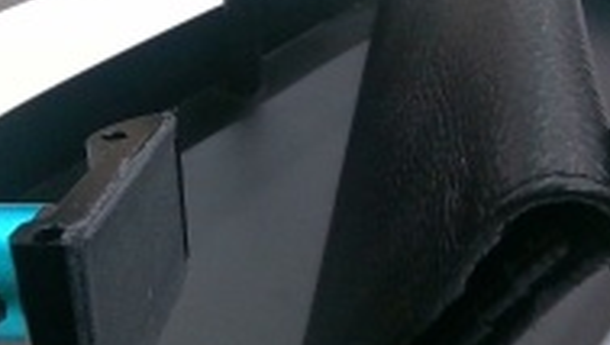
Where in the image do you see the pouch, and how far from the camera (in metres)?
[492, 91], 0.122 metres

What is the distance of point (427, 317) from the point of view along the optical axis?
101 mm

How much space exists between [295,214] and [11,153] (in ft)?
0.27

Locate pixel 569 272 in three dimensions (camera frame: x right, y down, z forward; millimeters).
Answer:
(39, 15, 101)

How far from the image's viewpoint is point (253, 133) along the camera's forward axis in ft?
0.77

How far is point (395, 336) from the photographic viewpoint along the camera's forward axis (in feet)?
0.36

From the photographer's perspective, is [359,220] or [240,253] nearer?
[359,220]

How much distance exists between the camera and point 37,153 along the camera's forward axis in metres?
0.20

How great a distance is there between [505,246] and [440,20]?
8.8 centimetres

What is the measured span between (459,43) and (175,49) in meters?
0.10

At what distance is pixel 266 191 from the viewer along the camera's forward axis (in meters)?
0.21

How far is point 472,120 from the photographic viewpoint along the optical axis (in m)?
0.12

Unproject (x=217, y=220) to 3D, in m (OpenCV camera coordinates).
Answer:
(-0.025, 0.014, 0.206)

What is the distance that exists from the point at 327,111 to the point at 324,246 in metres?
0.06

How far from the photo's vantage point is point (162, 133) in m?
0.11

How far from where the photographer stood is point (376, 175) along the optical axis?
0.582ft

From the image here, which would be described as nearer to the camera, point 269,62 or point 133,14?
point 269,62

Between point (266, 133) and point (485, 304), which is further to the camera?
point (266, 133)
